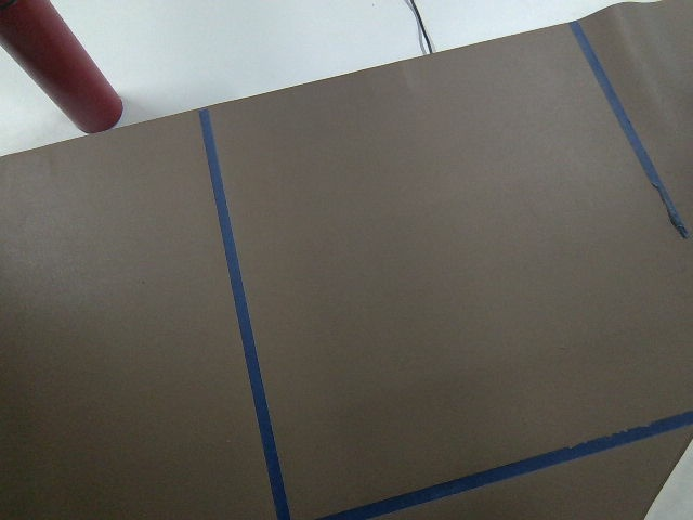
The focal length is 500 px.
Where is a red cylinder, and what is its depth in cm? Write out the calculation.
Location: (54, 54)
Opposite edges: (33, 80), (81, 45)
Apparent span = √((81 − 33)² + (80 − 45)²) = 59 px
Real span ≈ 6.1 cm
Depth = focal length × real span / apparent span = 500 × 6.1 / 59 = 51.7 cm
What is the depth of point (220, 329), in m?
0.440
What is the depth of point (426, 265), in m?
0.453
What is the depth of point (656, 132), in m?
0.489
